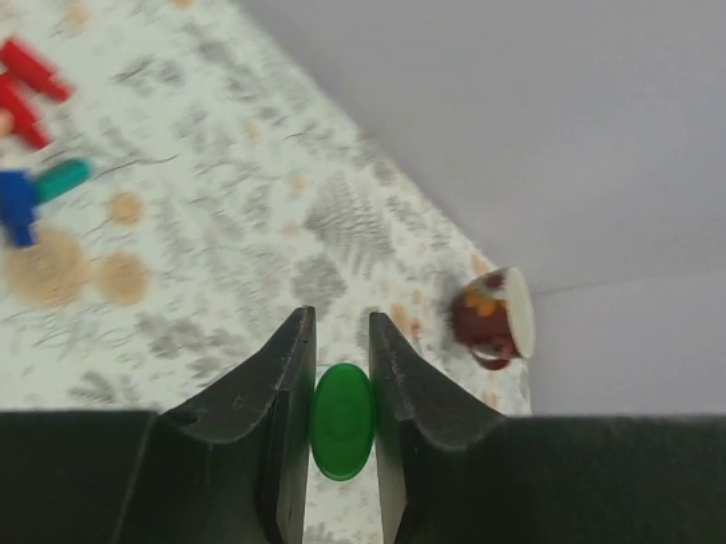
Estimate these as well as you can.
[request] the depth at the white cup @ (498, 318)? Report lengths in cm. Return JSON.
[reply] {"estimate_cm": 60.7}
[request] Under 23 cm from the camera, the small green cap @ (341, 421)? Return JSON.
[reply] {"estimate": true}
[request] Estimate the distance from the camera to point (297, 123). Report lengths in cm. Return JSON.
[reply] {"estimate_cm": 43.4}
[request] Estimate the camera's range to point (725, 231). Report lengths in cm. Return JSON.
[reply] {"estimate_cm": 75.0}
[request] Judging by depth only, is point (181, 306) nearer to the viewer than point (506, 110)? Return JSON.
[reply] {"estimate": true}
[request] Point (202, 328) is how far from the camera? Report lengths in cm. Return JSON.
[reply] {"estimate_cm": 31.1}
[request] How far would I have to move to get from point (725, 231) to the white cup @ (498, 318) in a straight line? Report lengths in cm. Return JSON.
[reply] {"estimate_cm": 40.2}
